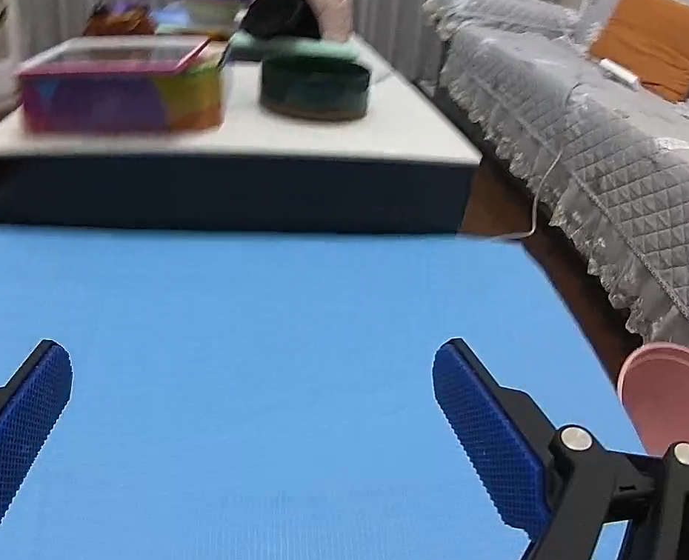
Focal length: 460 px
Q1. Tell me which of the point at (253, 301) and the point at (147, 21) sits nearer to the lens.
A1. The point at (253, 301).

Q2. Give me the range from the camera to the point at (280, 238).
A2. 50.1 cm.

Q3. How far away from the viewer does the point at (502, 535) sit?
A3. 27.5 cm.

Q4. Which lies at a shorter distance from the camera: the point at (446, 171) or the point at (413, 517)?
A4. The point at (413, 517).

